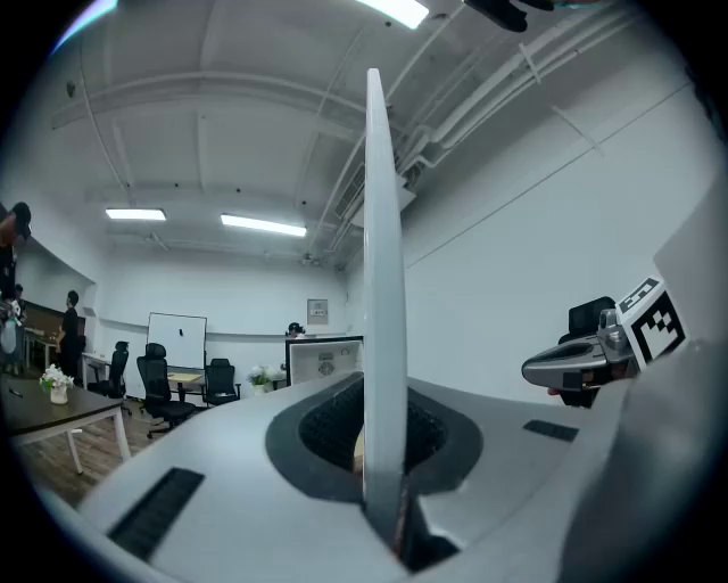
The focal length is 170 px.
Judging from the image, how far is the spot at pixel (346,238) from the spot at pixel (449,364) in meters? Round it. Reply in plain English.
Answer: Approximately 2.8 m.
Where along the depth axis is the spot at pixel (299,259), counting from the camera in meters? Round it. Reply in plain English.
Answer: I'd estimate 3.6 m.
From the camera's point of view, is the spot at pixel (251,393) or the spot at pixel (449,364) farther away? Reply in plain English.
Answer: The spot at pixel (251,393), it's more distant.
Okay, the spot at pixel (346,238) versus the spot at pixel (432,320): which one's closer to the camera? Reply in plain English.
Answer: The spot at pixel (432,320), by the look of it.
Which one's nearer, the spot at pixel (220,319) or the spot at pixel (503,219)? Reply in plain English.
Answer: The spot at pixel (503,219).
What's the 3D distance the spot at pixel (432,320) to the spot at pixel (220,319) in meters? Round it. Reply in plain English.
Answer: Just about 3.5 m.
